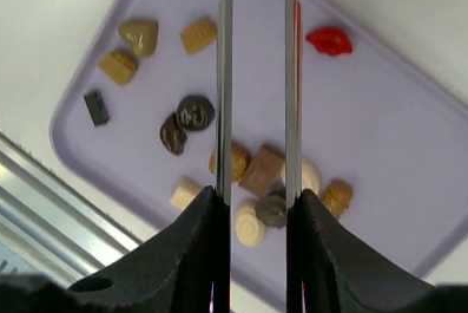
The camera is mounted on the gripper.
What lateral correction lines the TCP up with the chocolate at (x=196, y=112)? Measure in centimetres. 4.9 centimetres left.
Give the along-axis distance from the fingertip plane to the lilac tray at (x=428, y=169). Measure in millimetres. 119 millimetres.
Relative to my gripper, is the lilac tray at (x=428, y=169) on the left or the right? Right.
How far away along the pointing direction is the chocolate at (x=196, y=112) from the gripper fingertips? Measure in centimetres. 14.7 centimetres.
